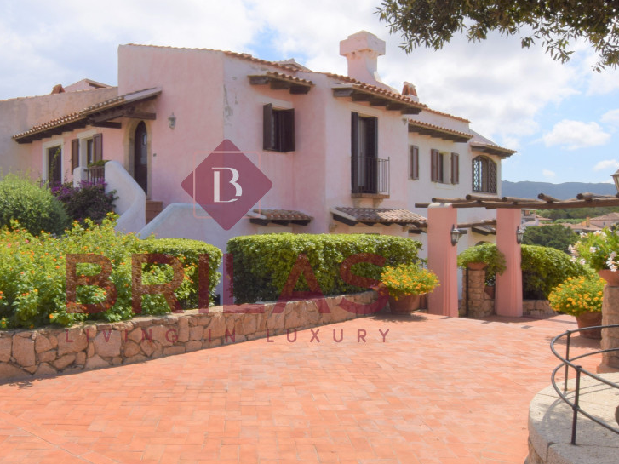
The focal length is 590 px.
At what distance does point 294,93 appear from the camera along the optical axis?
58.1ft

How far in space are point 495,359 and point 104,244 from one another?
618cm

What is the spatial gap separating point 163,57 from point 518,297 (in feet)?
38.4

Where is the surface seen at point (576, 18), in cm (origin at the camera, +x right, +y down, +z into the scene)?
(264, -215, 642)

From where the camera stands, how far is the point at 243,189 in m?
16.6

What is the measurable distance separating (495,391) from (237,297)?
5.78 m

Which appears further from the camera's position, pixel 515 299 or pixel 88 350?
pixel 515 299

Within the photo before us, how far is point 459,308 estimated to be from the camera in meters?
15.4

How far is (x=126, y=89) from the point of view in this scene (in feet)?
58.9

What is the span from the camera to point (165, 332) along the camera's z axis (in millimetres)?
8740

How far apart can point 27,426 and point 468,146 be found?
81.0 ft

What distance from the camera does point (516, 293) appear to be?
15477 millimetres

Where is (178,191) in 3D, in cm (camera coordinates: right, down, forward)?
(-381, -117, 1650)

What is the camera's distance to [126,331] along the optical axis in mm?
8142

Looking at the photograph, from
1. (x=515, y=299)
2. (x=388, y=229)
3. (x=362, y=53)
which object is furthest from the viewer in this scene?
(x=362, y=53)

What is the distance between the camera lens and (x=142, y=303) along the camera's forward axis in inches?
344

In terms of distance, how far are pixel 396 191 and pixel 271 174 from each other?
496 centimetres

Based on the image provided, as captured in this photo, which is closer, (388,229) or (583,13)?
(583,13)

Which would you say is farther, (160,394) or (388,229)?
(388,229)

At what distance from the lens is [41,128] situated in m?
19.4

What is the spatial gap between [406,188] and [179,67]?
29.3 ft

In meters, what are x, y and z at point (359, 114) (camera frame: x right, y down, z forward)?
(1.47, -3.67, 18.88)

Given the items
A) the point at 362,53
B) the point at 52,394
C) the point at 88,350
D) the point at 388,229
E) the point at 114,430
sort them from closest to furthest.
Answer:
the point at 114,430, the point at 52,394, the point at 88,350, the point at 388,229, the point at 362,53
